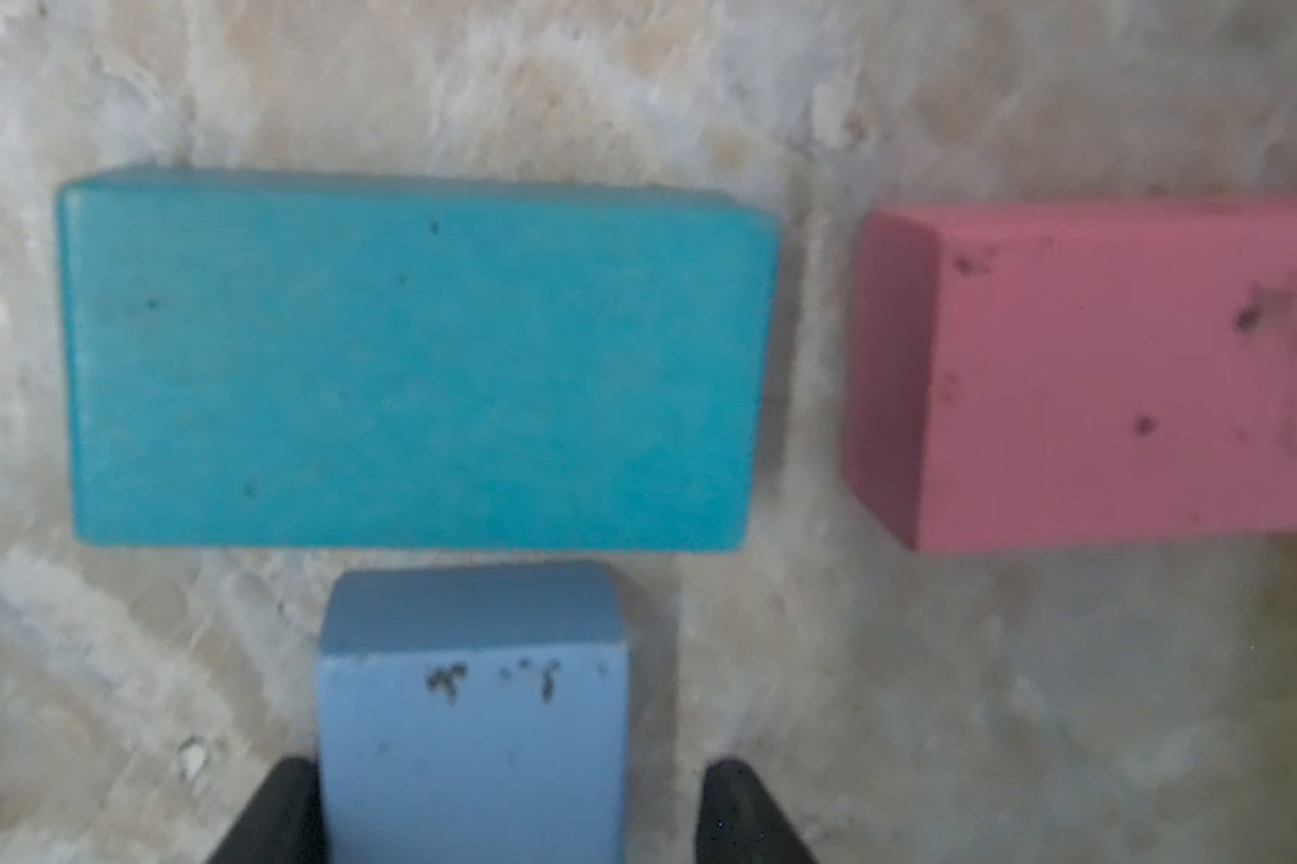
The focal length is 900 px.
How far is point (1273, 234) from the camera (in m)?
0.08
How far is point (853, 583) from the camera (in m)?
0.10
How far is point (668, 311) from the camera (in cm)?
7.7
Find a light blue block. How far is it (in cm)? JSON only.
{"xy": [472, 819], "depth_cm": 8.5}
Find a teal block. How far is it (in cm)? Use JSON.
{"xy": [413, 360], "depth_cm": 7.7}
